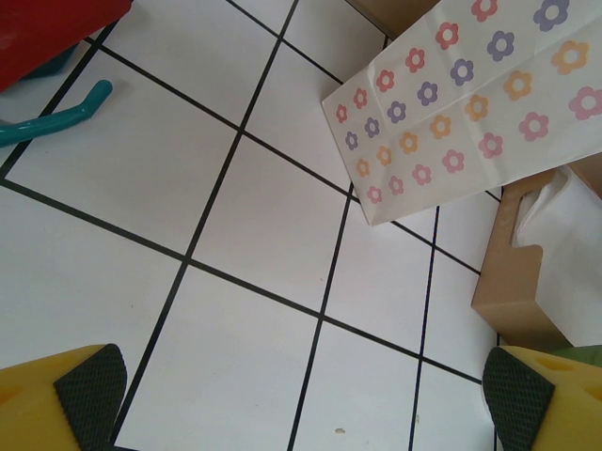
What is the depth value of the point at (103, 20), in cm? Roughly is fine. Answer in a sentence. Along the camera's viewing axis, the point at (103, 20) is 19 cm out.
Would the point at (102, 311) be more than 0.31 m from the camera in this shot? no
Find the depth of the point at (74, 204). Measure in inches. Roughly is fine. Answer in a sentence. Seen from the camera, the point at (74, 204) lies at a depth of 8 in.
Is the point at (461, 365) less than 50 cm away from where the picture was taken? yes
